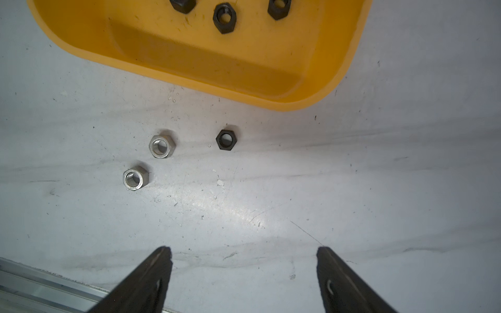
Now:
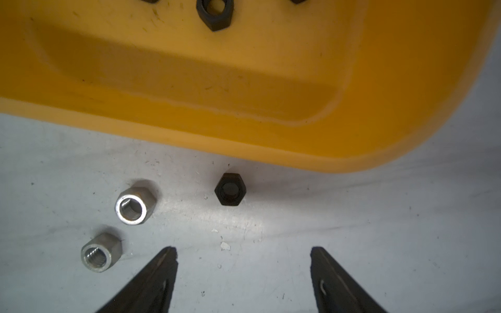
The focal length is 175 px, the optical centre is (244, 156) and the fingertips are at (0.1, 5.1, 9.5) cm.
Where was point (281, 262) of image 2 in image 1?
[258, 198]
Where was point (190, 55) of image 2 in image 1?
[206, 48]
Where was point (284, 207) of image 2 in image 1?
[262, 157]
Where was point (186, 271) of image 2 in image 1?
[192, 199]
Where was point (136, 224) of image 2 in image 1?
[161, 159]
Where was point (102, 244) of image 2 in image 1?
[137, 170]
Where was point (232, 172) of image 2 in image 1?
[228, 129]
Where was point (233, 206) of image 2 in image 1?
[227, 150]
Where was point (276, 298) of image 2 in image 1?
[254, 225]
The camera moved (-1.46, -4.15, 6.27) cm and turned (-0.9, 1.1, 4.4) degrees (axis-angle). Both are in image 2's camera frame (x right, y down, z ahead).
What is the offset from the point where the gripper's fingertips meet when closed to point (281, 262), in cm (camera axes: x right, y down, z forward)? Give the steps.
Match in image 1: (258, 198)
Lens distortion: small
Without the rotation = (258, 198) rotated by (0.9, -1.1, -4.4) degrees = (258, 194)
Shift in y = 194 - 262 = -68 px
Pixels from centre = 194 - 156 = 38 px
Depth = (focal length * move down - pixels from centre * move ahead) / shift = (175 * (-4.15) - 38 * 6.27) / (-68) = (-726.25 - 238.26) / (-68) = -964.51 / (-68) = 14.2 cm
Right of the camera ~ 3.0 cm
Down from the camera ~ 8.0 cm
Offset = (right, down, depth) - fingertips = (3.0, 8.0, 14.2) - (0.1, 5.1, 9.5) = (2.9, 2.9, 4.7) cm
Between the fingers? no
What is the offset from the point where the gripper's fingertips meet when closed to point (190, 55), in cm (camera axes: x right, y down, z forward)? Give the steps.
Match in image 1: (206, 48)
Lens distortion: small
Without the rotation = (206, 48) rotated by (0.9, -1.1, -4.4) degrees = (194, 47)
Shift in y = 47 - 55 = -8 px, too small to triangulate
Estimated depth ~ 12.0 cm
Right of the camera ~ -3.7 cm
Down from the camera ~ -6.5 cm
Offset = (right, down, depth) - fingertips = (-3.7, -6.5, 12.0) - (0.1, 5.1, 9.5) = (-3.8, -11.6, 2.5) cm
Between the fingers? no
